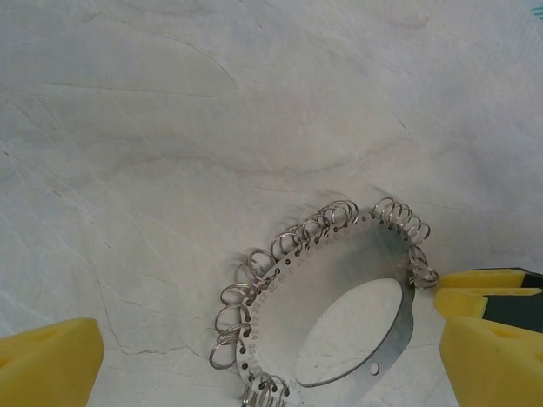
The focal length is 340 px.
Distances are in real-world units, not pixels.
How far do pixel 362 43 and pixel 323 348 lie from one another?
10.35 inches

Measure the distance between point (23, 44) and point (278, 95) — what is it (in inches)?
6.46

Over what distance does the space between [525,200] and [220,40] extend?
0.359 m

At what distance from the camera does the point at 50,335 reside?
0.079 meters

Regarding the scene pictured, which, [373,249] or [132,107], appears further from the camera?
[373,249]

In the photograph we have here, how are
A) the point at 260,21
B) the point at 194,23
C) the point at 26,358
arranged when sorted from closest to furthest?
1. the point at 26,358
2. the point at 194,23
3. the point at 260,21

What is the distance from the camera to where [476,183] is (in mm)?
344

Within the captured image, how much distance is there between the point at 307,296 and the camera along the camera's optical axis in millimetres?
242

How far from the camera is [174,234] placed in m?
0.212

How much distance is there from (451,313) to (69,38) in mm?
307

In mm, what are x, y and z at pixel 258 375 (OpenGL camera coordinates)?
(-8, -110, -217)

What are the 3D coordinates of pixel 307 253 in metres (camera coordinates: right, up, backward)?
(0.026, -0.036, -0.248)

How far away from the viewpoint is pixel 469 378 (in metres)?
0.083

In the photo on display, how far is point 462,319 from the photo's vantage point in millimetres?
87

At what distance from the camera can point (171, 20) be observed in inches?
9.34

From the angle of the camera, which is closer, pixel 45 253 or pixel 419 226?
pixel 45 253

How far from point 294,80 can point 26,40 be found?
178 millimetres

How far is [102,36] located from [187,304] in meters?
0.178

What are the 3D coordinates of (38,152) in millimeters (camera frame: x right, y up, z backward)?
(-130, 29, -189)

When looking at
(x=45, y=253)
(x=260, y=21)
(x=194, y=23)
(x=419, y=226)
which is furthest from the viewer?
(x=419, y=226)

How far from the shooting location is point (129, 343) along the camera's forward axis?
19.0 cm

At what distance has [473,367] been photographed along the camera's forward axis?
81mm
